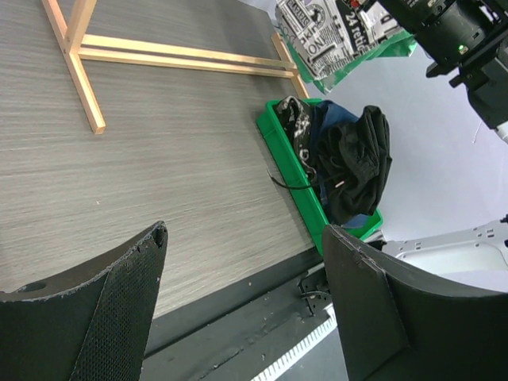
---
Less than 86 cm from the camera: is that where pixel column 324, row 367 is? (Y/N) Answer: Y.
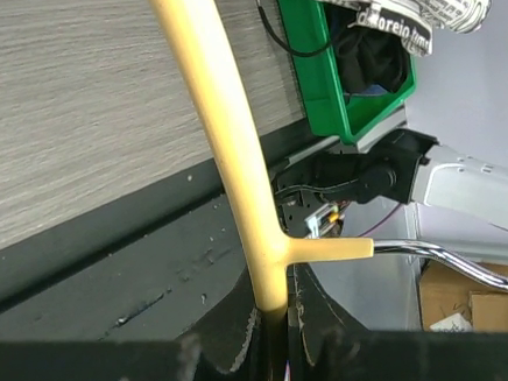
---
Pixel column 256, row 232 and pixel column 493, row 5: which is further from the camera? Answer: Pixel column 493, row 5.
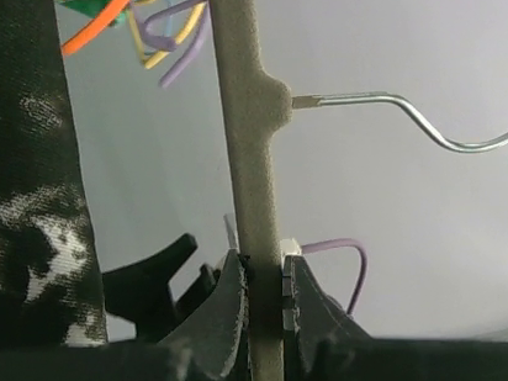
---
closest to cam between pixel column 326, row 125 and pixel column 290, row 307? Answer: Pixel column 290, row 307.
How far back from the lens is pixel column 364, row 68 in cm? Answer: Roughly 70.0 cm.
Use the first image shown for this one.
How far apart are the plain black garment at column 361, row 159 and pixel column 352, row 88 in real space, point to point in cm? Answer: Roughly 35.4 cm.
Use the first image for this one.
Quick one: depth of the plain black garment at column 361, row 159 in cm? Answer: Roughly 62.5 cm.
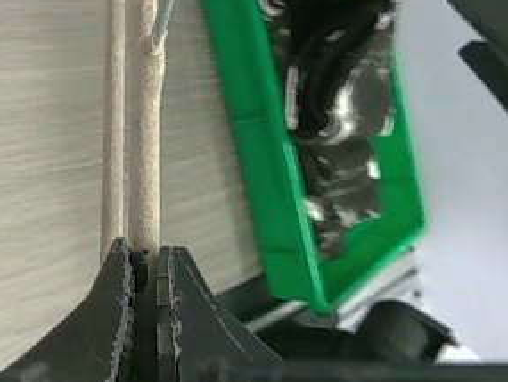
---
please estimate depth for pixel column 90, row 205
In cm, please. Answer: Roughly 49.6 cm.
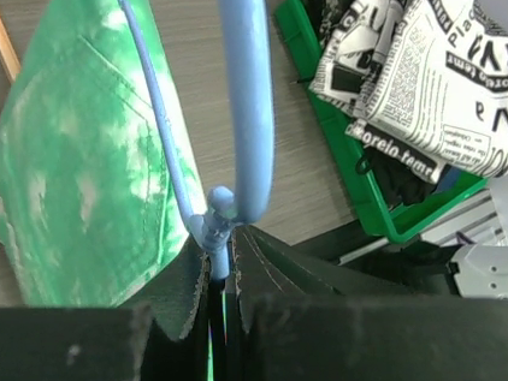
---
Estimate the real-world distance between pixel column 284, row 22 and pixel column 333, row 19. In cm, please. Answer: Roughly 8.5 cm.
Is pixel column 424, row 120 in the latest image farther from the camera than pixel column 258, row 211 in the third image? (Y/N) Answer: Y.
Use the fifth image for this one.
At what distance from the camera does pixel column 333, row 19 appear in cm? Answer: Roughly 57.6 cm.
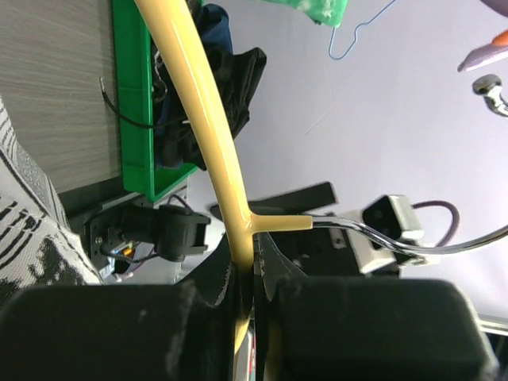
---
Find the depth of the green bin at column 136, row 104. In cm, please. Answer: Roughly 47.4 cm.
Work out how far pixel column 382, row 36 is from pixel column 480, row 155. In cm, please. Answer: Roughly 35.2 cm.
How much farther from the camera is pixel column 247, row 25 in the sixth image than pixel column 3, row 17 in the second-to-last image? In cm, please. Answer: 26.3 cm.
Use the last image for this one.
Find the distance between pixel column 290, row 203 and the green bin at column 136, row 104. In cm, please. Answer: Roughly 32.2 cm.
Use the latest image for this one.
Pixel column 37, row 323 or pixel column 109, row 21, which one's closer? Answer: Pixel column 37, row 323.
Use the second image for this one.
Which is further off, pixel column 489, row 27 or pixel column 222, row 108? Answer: Pixel column 489, row 27.
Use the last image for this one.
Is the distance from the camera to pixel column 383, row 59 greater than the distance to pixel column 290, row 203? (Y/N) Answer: Y.
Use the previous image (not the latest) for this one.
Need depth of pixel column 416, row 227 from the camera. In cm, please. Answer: Roughly 65.2 cm.
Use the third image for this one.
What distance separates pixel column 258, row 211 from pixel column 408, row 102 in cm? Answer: Roughly 62.6 cm.
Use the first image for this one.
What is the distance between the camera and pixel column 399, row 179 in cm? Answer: Roughly 83.7 cm.
